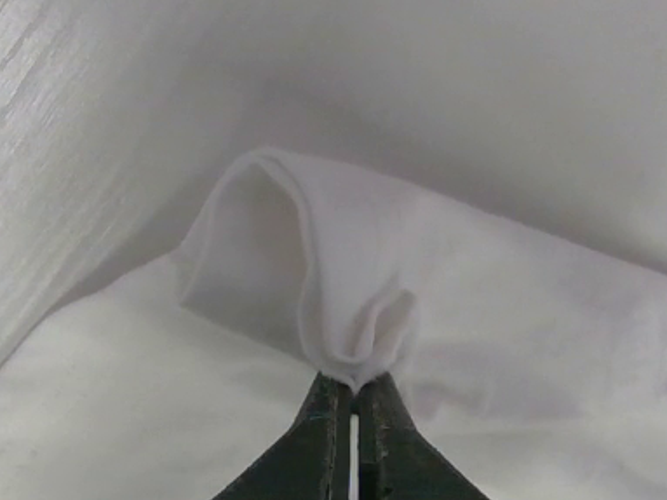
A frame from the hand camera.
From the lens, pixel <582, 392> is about 21.9 cm away.
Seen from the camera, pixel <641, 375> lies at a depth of 22.3 cm.
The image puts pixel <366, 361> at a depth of 16.8 cm.
